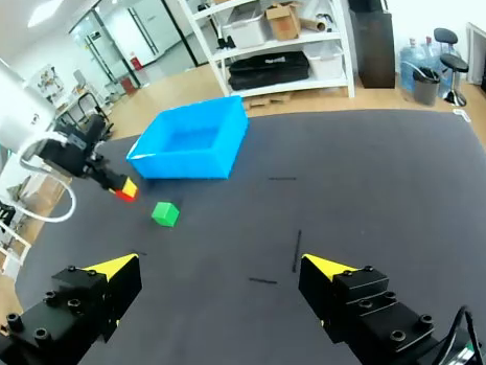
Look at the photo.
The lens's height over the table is 26.6 cm.
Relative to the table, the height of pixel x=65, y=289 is 22.2 cm.
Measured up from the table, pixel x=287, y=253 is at 0.0 cm.
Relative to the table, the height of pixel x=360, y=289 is 18.1 cm.
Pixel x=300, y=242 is 0.0 cm above the table.
